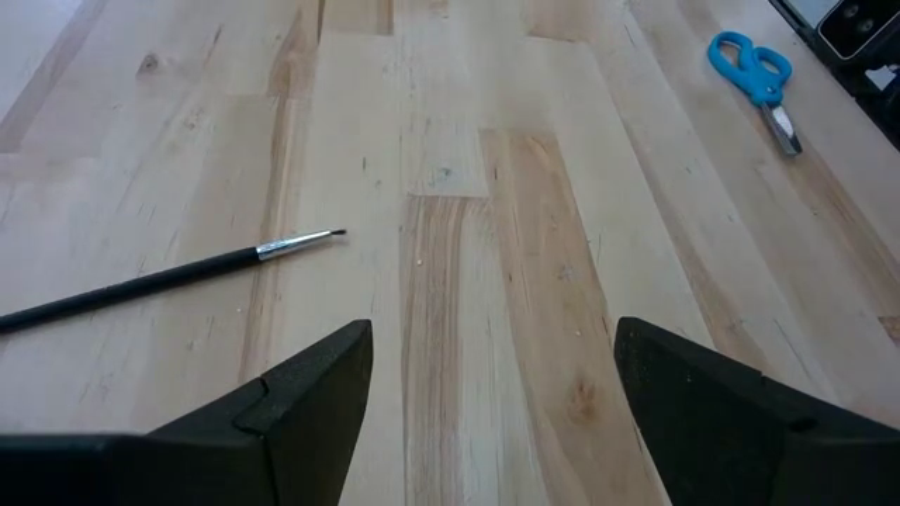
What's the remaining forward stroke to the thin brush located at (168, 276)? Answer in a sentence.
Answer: For the fingertips to be even with the thin brush located at (168, 276), the arm must advance 0.06 metres.
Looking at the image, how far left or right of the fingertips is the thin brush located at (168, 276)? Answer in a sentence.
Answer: Seen from the wrist camera, the thin brush located at (168, 276) is offset from the fingertips by 0.11 metres left.
